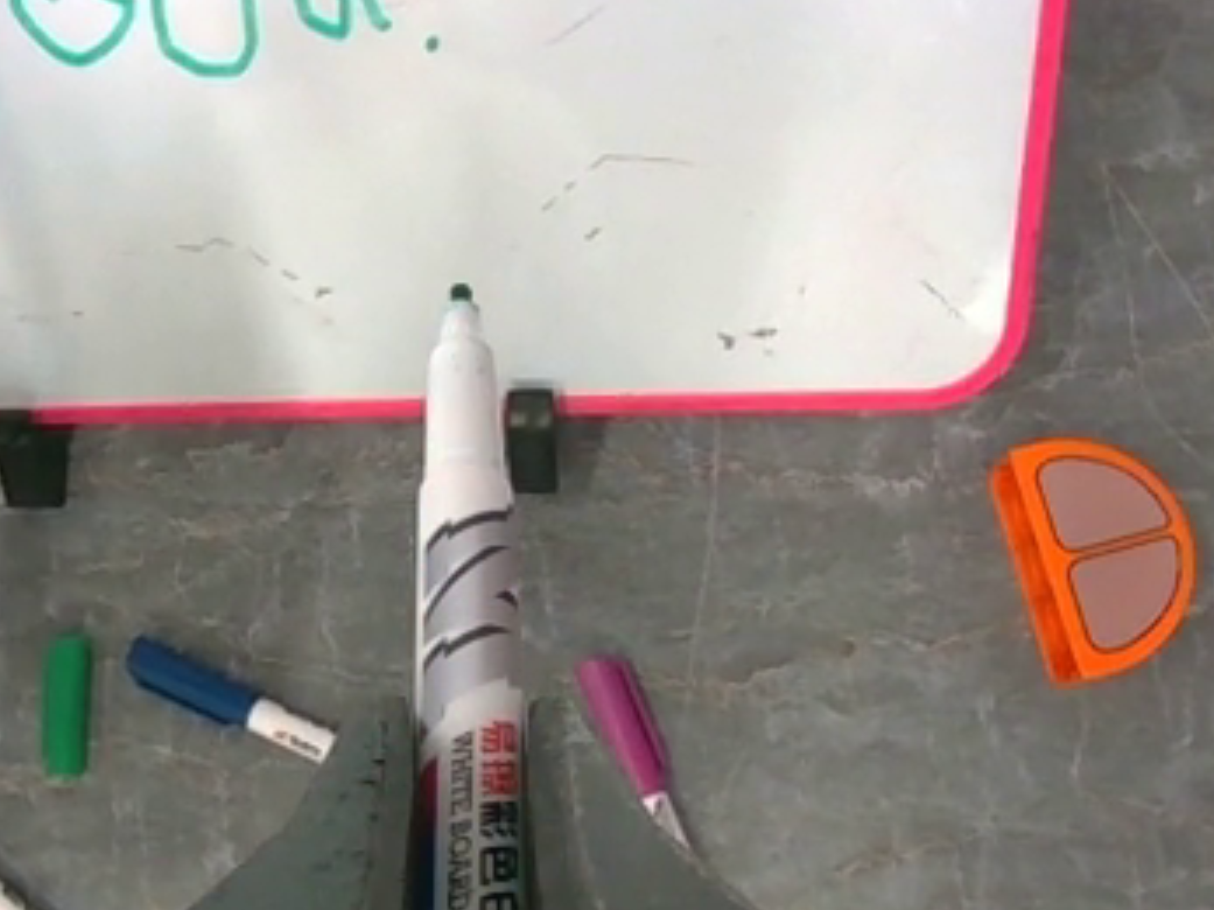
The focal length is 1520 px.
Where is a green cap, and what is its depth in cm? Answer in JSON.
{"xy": [64, 673], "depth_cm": 45.0}
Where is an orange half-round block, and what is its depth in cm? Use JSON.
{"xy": [1096, 523], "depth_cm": 39.4}
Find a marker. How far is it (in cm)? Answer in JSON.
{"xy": [159, 663], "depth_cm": 44.3}
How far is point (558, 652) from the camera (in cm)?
43.7
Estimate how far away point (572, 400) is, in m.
0.42
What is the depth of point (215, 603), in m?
0.45
